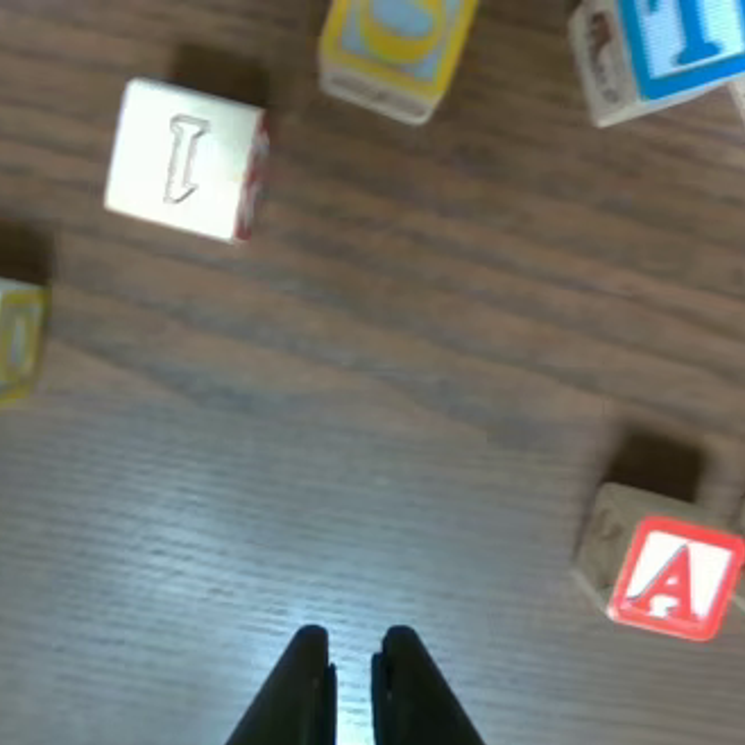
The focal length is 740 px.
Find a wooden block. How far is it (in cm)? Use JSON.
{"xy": [193, 143], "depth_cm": 16.5}
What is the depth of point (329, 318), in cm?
20.3
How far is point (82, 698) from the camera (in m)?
0.22
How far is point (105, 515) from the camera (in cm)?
21.2
